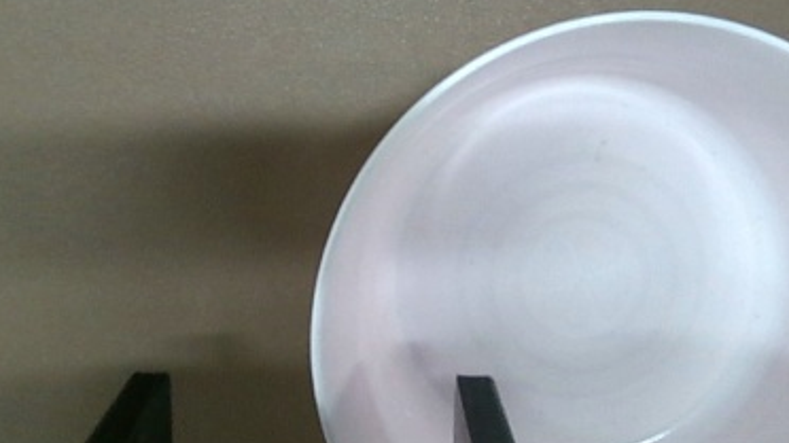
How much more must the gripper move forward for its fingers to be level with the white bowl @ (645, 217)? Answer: About 2.9 centimeters along the axis.
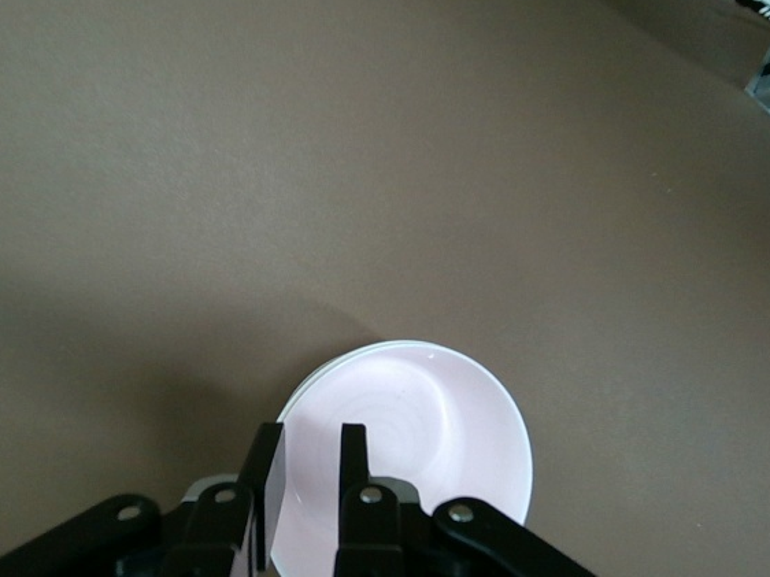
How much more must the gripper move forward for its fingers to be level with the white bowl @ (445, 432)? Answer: About 9.6 centimeters along the axis.
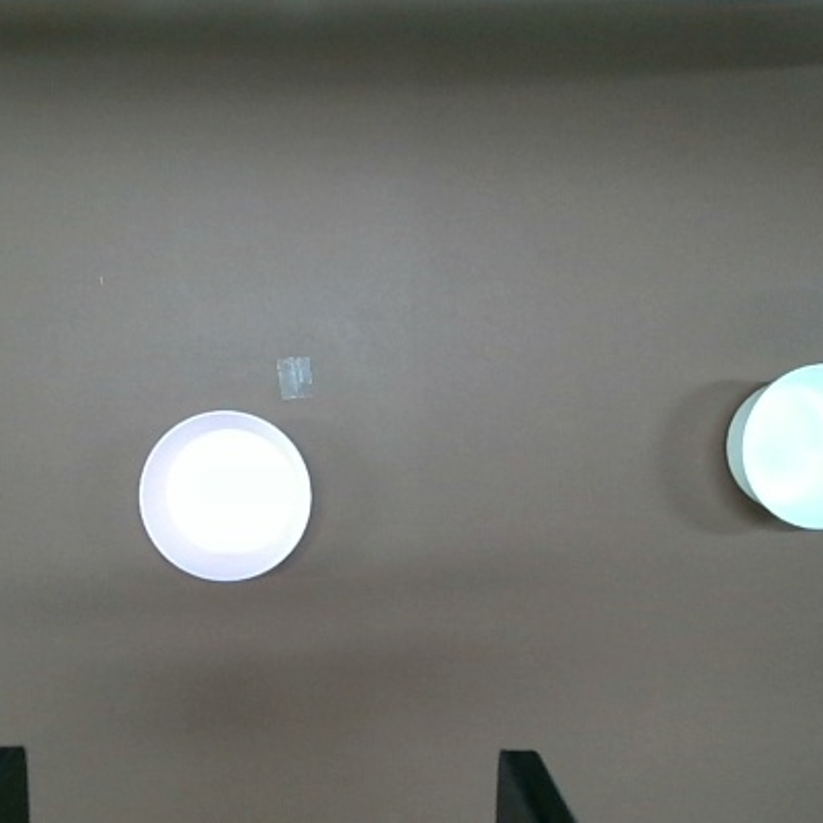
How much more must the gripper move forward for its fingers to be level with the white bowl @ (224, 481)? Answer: About 43.6 centimeters along the axis.
